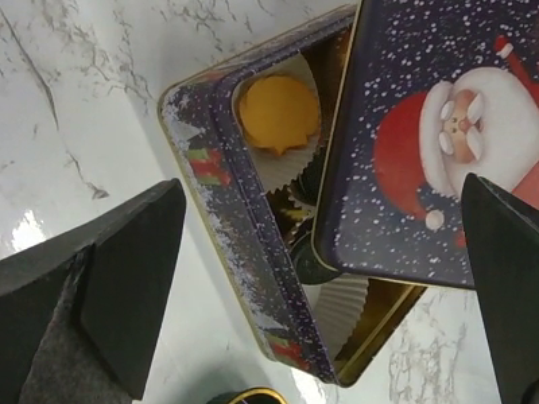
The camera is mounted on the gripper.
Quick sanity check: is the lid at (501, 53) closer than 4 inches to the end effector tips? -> No
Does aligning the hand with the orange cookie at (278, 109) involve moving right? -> No
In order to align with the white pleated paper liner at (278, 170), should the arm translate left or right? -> left
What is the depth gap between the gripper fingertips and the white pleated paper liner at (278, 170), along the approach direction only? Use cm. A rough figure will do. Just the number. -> 8
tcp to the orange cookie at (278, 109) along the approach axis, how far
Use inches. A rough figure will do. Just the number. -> 4
